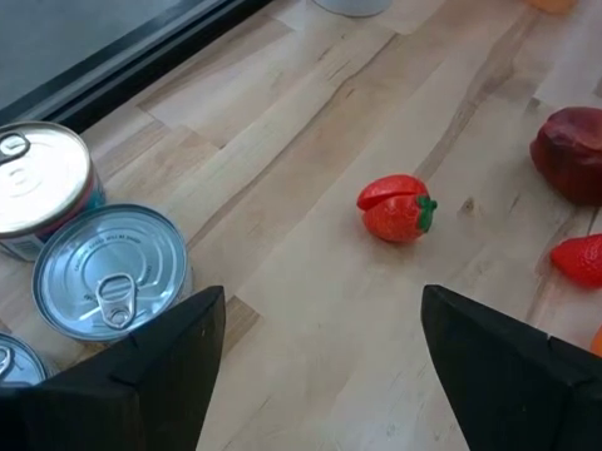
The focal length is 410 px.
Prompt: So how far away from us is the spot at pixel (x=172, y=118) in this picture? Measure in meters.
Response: 0.333 m.

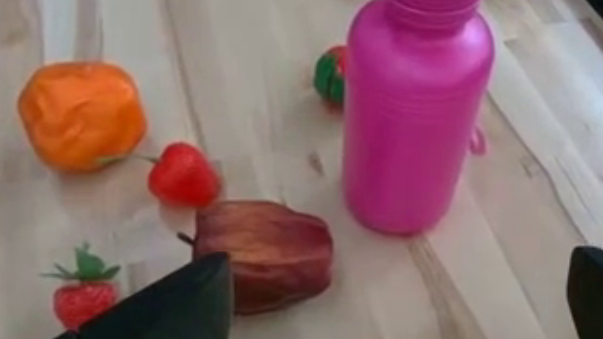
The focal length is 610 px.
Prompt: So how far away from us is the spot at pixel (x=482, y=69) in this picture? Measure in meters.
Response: 0.278 m.

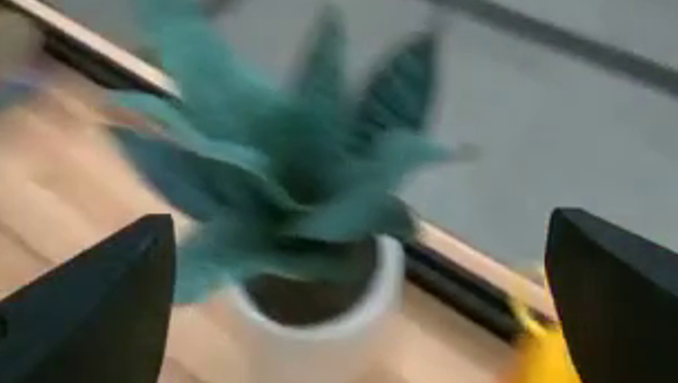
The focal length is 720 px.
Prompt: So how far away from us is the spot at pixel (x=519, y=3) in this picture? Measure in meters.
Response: 1.893 m.

